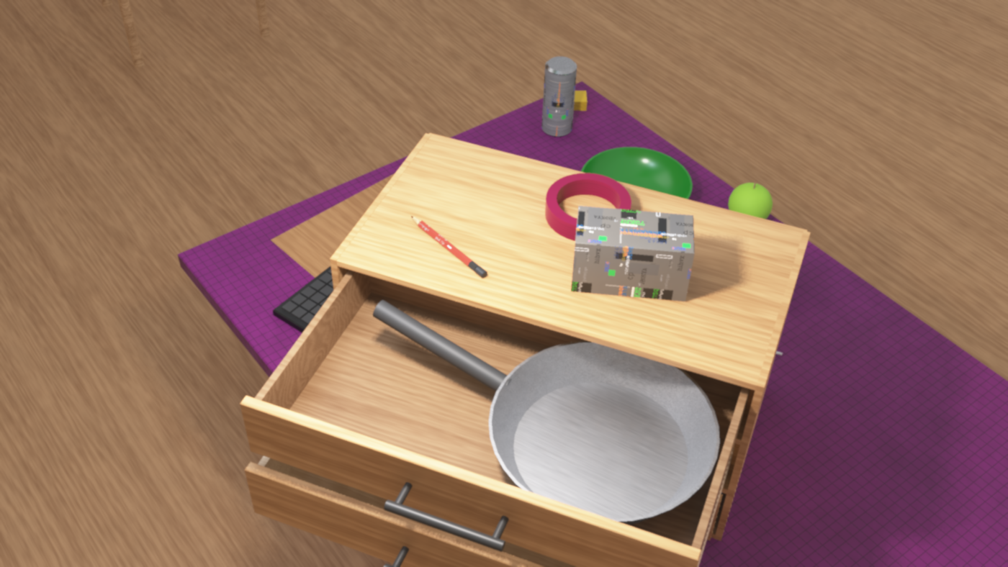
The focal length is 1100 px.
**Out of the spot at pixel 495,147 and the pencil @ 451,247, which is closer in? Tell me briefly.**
It's the pencil @ 451,247.

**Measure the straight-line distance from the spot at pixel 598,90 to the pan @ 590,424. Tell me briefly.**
Roughly 207 cm.

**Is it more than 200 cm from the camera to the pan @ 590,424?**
No

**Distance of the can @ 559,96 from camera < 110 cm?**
No

